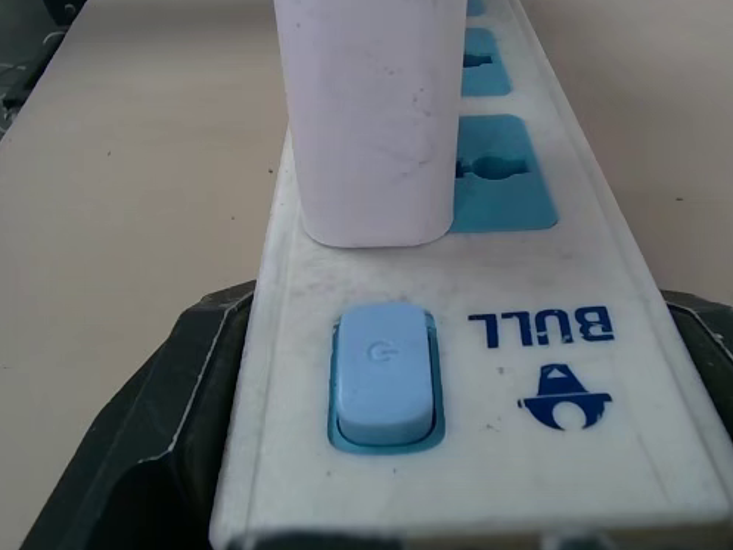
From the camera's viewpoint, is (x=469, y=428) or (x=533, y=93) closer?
(x=469, y=428)

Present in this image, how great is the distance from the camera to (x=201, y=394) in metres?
0.07

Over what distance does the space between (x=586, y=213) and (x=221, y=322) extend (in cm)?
5.4

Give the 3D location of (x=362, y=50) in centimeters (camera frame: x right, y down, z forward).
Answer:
(-0.1, -2.6, 6.6)

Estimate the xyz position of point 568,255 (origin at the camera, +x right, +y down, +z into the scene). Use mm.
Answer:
(28, -3, 79)

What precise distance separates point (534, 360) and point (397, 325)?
17 millimetres

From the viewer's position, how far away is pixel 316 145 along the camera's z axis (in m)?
0.07

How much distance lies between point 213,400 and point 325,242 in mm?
27

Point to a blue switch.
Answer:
(385,373)

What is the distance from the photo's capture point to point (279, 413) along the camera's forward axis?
66 millimetres

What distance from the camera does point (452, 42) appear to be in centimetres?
6.6

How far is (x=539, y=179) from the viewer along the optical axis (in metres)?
0.09

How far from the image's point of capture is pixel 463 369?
0.227ft

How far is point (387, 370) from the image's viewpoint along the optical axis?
2.63 inches

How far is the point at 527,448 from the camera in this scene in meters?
0.06

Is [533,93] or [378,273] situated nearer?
[378,273]

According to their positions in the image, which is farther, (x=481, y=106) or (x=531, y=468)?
(x=481, y=106)

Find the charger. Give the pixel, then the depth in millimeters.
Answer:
(370,67), 67 millimeters
